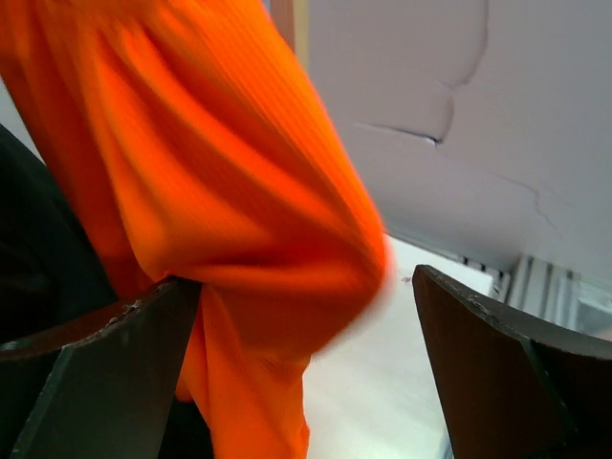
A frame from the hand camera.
[request] What's the distance between the spot at <354, 147> and the spot at <400, 306> (millimetres)?
[reply] 290 millimetres.
[request] how far away is the spot at <469, 402> from the camera in this shot
In millimetres, please.
[reply] 100 millimetres.
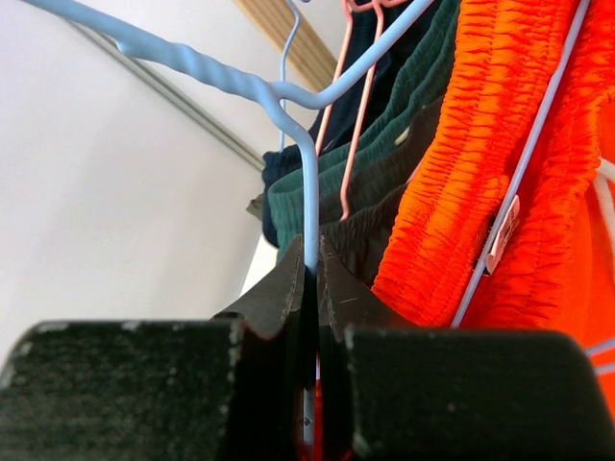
[request] What's the distance between the spot at <242, 117> and the spot at <93, 112> (millimetres)?
[reply] 305 millimetres.
[request] how far away is the spot at <93, 112> from the camera in this shot
In millimetres, please.
[reply] 787 millimetres.
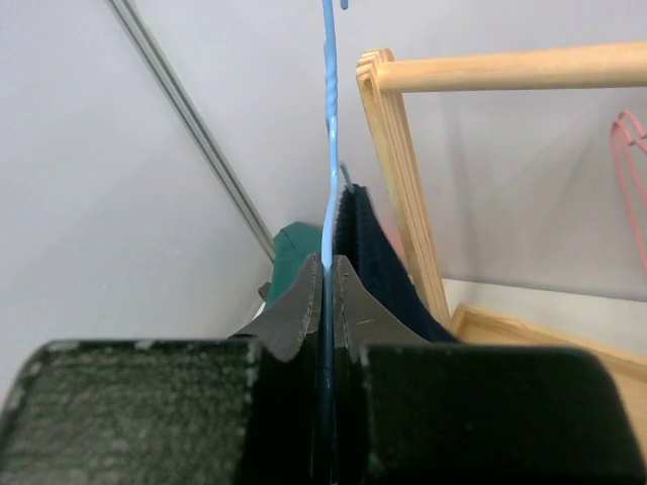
[request] What's the distance between the spot at <135, 185> and the spot at <64, 43> (millimetres)?
[reply] 245 millimetres.
[request] how far away is the spot at <175, 260> from the camera in this shot
In millimetres, please.
[reply] 830 millimetres.
